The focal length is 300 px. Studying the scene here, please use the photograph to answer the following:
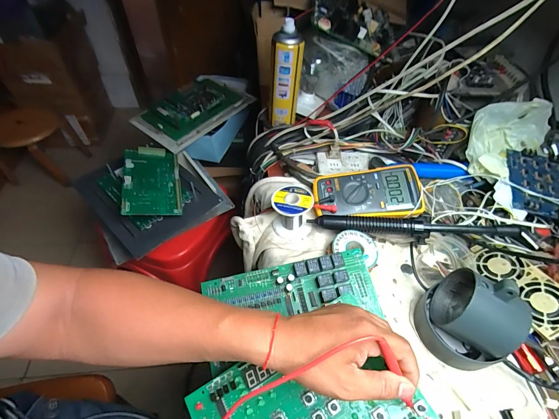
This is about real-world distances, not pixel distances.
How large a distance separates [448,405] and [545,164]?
428mm

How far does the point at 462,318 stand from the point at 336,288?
144 mm

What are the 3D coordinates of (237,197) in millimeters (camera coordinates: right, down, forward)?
(-144, -41, 1020)

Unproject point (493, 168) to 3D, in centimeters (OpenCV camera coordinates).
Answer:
(36.2, -6.9, 50.2)

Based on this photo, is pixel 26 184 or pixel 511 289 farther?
pixel 26 184

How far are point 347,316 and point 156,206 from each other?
489 mm

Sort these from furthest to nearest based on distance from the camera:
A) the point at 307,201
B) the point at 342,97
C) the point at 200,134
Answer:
1. the point at 200,134
2. the point at 342,97
3. the point at 307,201

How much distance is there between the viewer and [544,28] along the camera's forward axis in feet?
2.263

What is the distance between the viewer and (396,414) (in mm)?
302

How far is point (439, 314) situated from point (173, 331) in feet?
1.099

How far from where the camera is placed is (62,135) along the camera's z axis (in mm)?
1418

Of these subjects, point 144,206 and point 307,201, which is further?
point 144,206

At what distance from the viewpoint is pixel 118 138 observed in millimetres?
1488

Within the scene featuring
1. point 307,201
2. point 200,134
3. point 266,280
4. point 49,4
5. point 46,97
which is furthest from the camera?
point 46,97

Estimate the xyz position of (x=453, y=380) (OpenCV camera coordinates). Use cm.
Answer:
(21.5, 21.1, 36.6)

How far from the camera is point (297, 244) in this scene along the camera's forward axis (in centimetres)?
47.7

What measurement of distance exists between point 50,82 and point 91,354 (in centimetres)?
139.3

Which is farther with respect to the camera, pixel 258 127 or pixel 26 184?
pixel 26 184

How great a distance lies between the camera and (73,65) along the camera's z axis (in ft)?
4.066

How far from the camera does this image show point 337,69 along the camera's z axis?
69.5 centimetres

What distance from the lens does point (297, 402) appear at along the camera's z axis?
0.311m

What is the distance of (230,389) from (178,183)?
0.494 m

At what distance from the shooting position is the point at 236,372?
1.073ft
